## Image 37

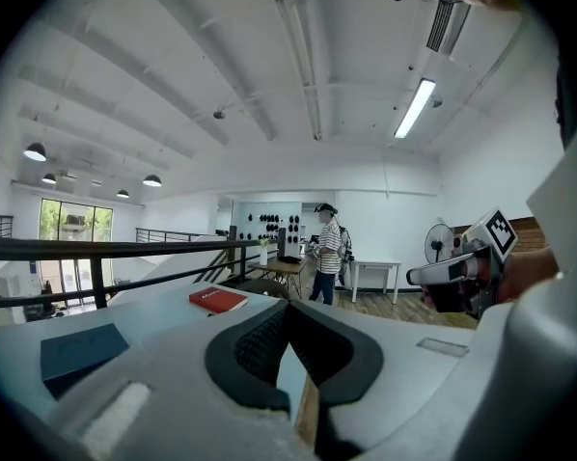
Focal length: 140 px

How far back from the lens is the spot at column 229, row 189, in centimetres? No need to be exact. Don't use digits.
three hundred eighty centimetres
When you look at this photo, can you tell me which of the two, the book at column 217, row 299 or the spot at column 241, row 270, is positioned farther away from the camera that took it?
the spot at column 241, row 270
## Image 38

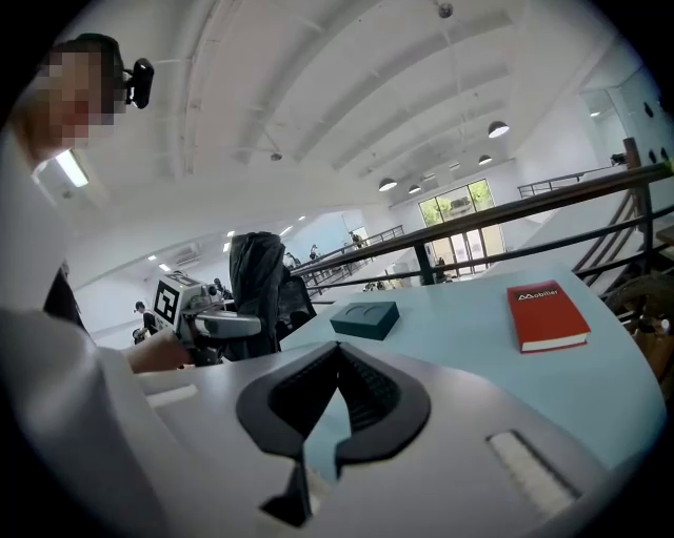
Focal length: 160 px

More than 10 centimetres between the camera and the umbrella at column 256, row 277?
yes
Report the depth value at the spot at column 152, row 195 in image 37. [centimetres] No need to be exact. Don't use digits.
four hundred eighty-seven centimetres
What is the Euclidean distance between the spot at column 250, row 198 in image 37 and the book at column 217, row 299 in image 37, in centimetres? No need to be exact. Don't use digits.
five hundred nine centimetres
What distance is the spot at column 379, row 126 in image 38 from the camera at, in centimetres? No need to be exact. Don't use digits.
three hundred twenty-four centimetres
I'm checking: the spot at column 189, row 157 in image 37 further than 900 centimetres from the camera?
no
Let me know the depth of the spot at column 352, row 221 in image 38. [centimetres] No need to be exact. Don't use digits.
six hundred thirty-four centimetres
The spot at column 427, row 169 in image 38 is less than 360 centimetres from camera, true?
no
